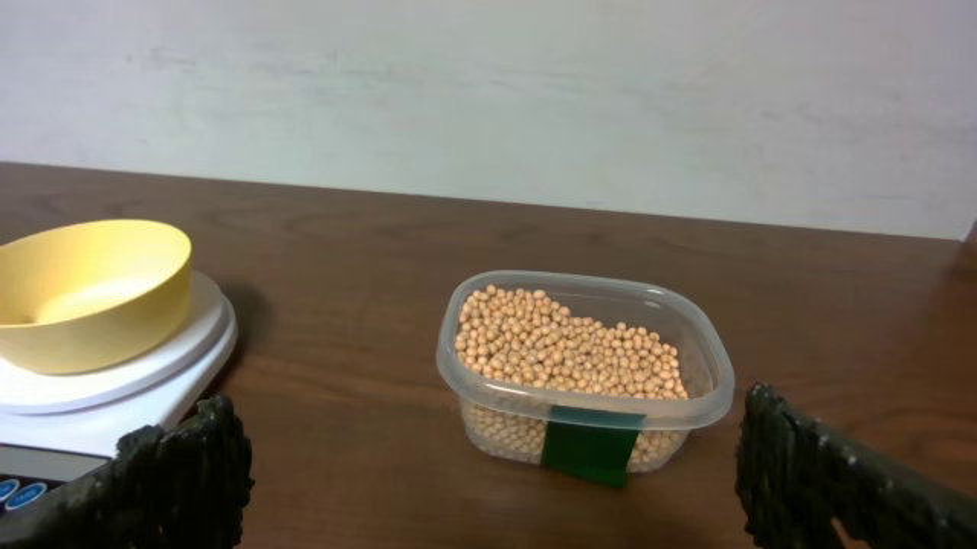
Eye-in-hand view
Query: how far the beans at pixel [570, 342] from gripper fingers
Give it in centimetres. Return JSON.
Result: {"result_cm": 21.1}
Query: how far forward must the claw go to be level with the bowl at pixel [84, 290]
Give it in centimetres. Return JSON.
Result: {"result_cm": 21.9}
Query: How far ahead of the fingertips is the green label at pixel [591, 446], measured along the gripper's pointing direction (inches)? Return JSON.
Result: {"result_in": 5.1}
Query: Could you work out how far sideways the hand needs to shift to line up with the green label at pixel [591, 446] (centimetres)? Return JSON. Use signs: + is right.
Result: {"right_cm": 5.6}
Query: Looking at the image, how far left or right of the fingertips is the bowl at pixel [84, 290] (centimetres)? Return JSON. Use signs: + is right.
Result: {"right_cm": -26.8}
